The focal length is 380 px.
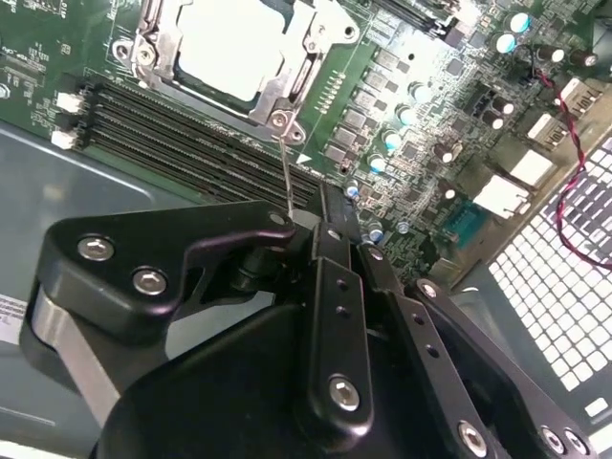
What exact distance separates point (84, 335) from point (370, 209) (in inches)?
7.16

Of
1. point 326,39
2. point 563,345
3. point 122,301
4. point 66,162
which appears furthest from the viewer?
point 66,162

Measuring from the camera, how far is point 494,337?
0.572 ft

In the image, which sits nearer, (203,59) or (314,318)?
(314,318)

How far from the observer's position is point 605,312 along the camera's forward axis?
137 millimetres

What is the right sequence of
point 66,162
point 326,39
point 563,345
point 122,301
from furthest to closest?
1. point 66,162
2. point 326,39
3. point 563,345
4. point 122,301

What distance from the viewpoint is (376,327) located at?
9.9cm

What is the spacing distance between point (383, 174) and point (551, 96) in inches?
3.47

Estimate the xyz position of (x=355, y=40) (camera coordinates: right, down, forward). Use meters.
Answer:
(0.024, -0.089, 0.179)

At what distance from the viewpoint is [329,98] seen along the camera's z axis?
193 mm

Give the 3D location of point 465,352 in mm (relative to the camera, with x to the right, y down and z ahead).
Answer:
(43, 33, 100)

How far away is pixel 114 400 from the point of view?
61mm

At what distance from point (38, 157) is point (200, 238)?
0.170 metres

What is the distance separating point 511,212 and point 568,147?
39 millimetres

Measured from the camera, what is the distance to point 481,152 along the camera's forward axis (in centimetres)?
20.7

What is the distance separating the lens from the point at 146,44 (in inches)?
6.98

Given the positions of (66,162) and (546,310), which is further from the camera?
(66,162)

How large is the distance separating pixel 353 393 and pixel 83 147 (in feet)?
0.643

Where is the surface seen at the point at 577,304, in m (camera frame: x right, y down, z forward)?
(0.107, 0.030, 0.147)

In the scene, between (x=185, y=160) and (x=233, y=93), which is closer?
(x=233, y=93)

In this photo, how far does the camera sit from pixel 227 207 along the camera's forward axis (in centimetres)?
10.4

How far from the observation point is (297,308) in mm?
89

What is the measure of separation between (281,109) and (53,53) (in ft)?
0.381
